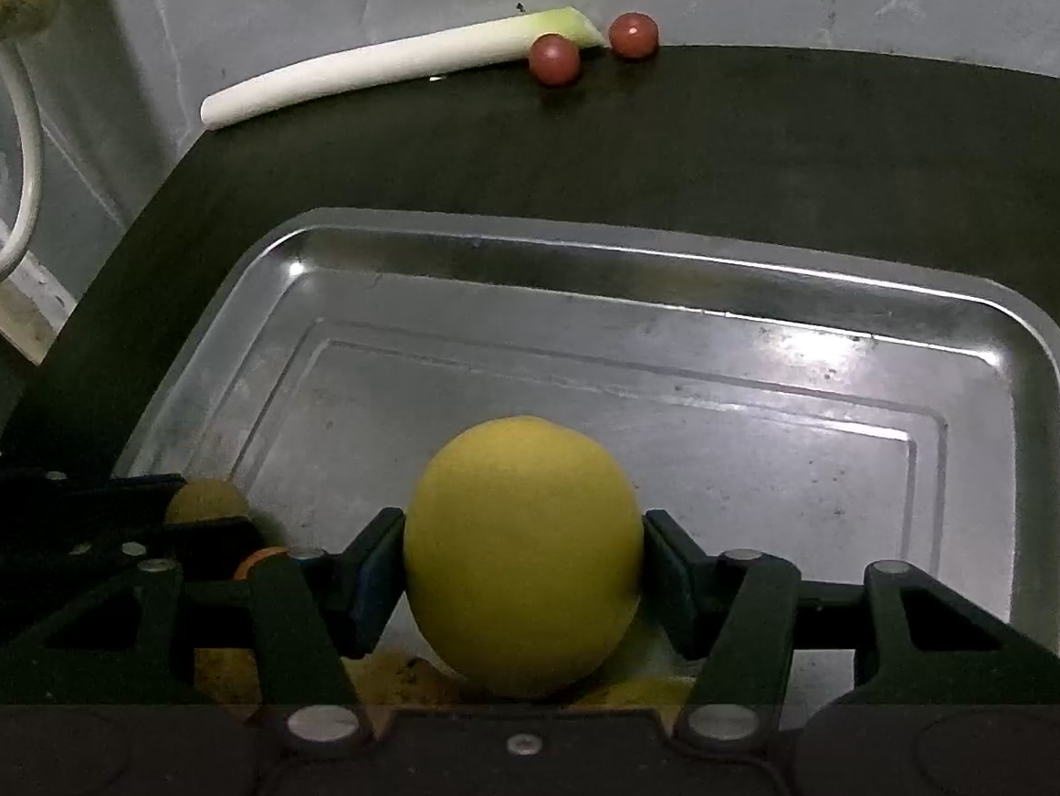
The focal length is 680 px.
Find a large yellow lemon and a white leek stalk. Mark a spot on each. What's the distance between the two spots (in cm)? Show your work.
Large yellow lemon: at (524, 555), depth ≈ 12.0 cm
White leek stalk: at (398, 66), depth ≈ 33.6 cm
Difference in the image plane ≈ 20.6 cm
Depth difference = 33.6 − 12.0 = 21.6 cm
Distance = √(difference in the image plane² + depth difference²) = √(20.6² + 21.6²) = 29.8 cm
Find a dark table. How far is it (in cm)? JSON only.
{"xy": [790, 153], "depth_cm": 24.8}
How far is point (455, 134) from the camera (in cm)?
30.3
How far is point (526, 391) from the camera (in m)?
0.21
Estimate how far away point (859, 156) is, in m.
0.24
